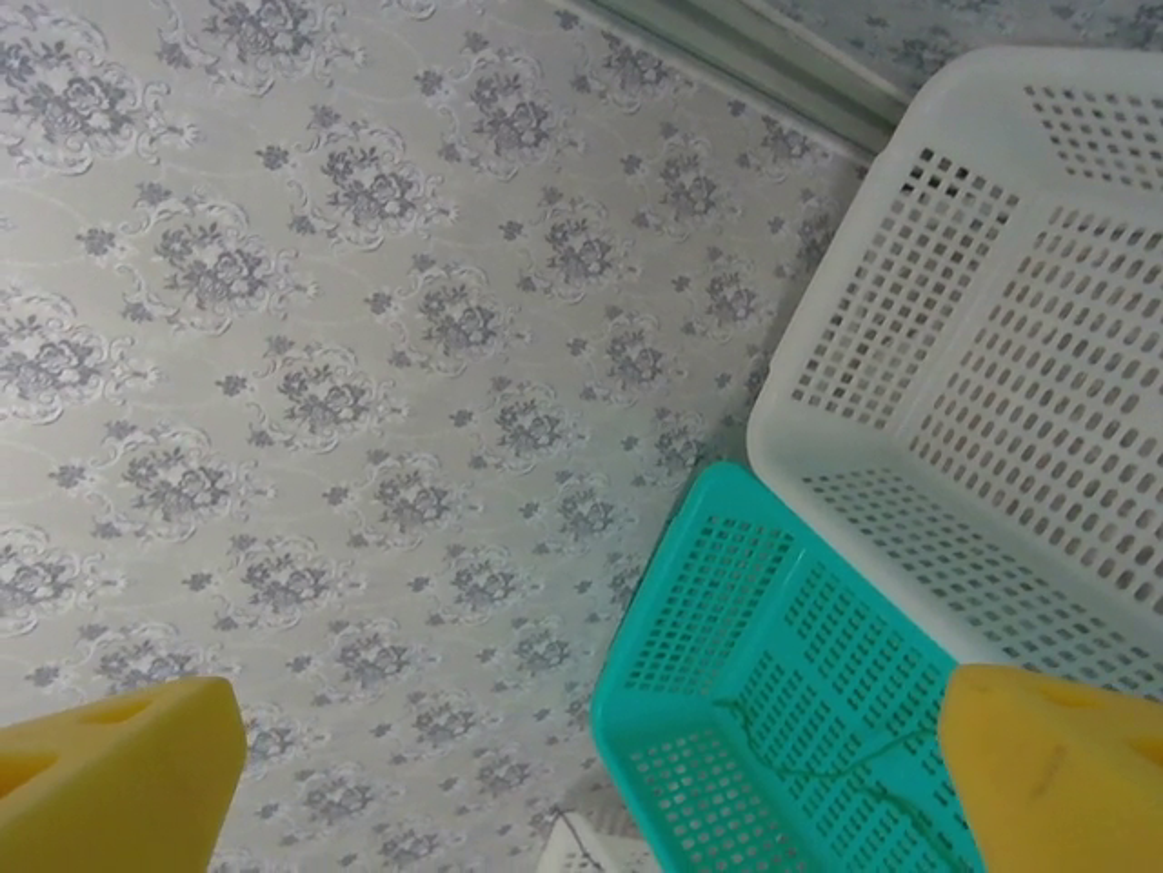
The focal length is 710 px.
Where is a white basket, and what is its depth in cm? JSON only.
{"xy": [958, 413], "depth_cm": 44.8}
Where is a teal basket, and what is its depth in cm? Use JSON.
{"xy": [769, 692], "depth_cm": 55.0}
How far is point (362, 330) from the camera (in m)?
0.389
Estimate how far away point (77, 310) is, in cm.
32.3
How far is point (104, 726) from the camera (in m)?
0.077
